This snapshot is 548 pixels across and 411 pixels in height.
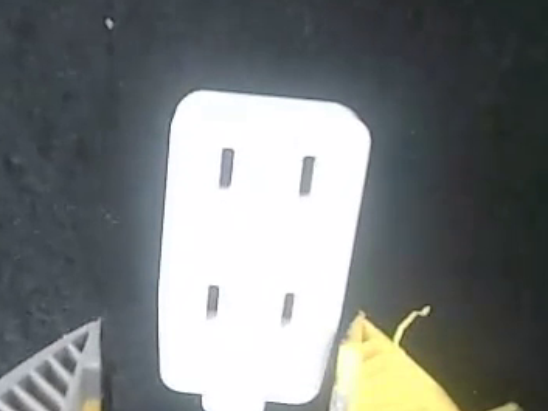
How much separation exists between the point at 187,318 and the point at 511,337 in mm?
65

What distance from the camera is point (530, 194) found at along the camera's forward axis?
13.7 cm

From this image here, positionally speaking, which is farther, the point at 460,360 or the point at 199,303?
the point at 460,360

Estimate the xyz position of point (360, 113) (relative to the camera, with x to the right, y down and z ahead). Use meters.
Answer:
(0.015, -0.016, 0.130)

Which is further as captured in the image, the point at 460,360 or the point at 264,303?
the point at 460,360

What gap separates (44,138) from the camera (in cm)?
12.3

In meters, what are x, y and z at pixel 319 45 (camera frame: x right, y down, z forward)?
(0.008, -0.028, 0.127)

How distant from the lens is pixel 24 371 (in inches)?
4.05

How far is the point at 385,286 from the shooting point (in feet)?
0.448

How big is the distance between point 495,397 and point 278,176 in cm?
6.7

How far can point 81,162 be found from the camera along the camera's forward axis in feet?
0.410

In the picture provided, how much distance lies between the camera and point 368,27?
0.419ft

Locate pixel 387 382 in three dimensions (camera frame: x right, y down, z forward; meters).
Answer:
(0.017, 0.026, 0.107)

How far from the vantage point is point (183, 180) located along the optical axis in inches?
4.32

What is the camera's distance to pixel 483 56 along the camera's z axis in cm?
13.1

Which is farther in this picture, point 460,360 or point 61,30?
point 460,360

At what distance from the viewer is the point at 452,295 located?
0.455 ft

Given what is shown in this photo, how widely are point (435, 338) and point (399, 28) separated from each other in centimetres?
5.8

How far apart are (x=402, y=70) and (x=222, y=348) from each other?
0.058 m

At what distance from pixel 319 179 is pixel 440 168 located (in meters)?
0.031

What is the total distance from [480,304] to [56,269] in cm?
8.0
